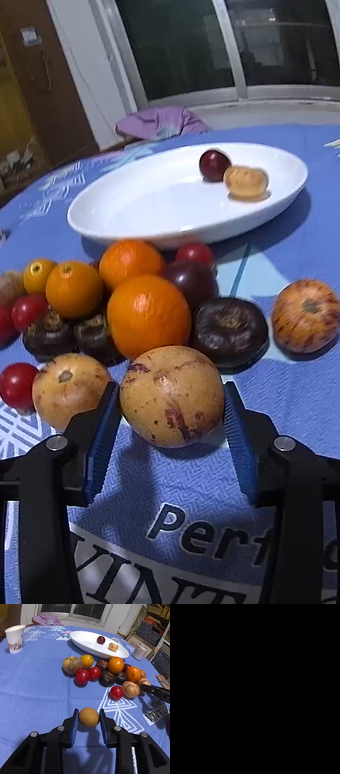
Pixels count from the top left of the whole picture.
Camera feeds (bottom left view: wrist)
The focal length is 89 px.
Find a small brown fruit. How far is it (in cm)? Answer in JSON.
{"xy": [88, 717], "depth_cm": 10.3}
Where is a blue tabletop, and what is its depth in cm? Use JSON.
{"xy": [17, 695], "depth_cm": 12.7}
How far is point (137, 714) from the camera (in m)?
0.18
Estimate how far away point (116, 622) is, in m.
1.19
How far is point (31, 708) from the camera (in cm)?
12.3
